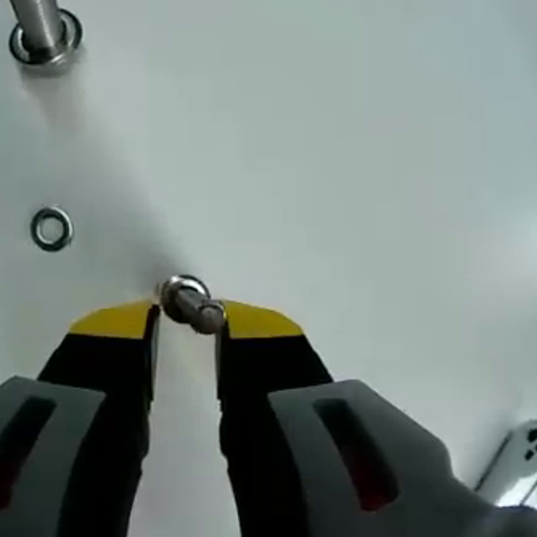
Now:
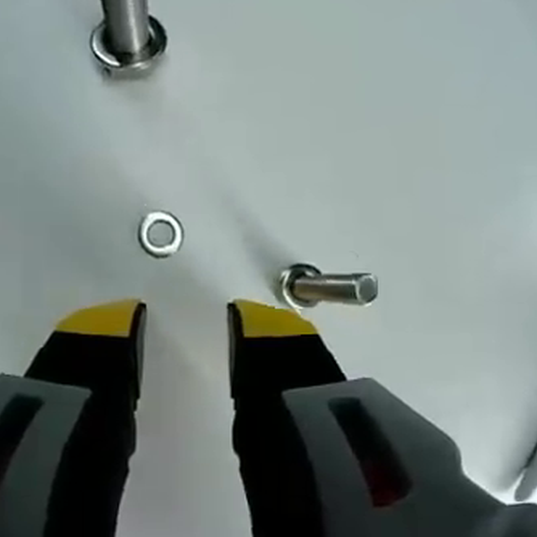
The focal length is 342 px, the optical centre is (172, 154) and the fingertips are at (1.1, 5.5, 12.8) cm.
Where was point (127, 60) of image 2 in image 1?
[44, 56]
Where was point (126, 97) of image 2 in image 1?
[40, 93]
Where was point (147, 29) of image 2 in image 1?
[60, 26]
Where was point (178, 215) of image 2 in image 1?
[70, 212]
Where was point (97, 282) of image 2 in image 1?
out of view
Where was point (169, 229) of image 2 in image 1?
[60, 224]
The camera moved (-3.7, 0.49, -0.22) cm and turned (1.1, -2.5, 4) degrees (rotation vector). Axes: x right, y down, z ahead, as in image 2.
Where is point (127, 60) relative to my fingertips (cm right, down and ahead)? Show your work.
In image 1: (44, 56)
Lens distortion: too large to triangulate
Depth ≈ 15.3 cm
Right of the camera ≈ -2.1 cm
Down from the camera ≈ -4.4 cm
From the fingertips = (right, down, depth) - fingertips = (-2.1, -4.4, 15.3) - (1.1, 5.5, 12.8) = (-3.2, -9.9, 2.5) cm
Between the fingers? no
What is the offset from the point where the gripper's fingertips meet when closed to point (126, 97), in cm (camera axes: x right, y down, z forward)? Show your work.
In image 1: (40, 93)
Lens distortion: too large to triangulate
Depth ≈ 16.4 cm
Right of the camera = (x - centre x) × depth / focal length = (126 - 172) × 16.4 / 342 = -2.2 cm
Down from the camera = (y - centre y) × depth / focal length = (97 - 154) × 16.4 / 342 = -2.7 cm
From the fingertips = (right, down, depth) - fingertips = (-2.2, -2.7, 16.4) - (1.1, 5.5, 12.8) = (-3.3, -8.2, 3.6) cm
Between the fingers? no
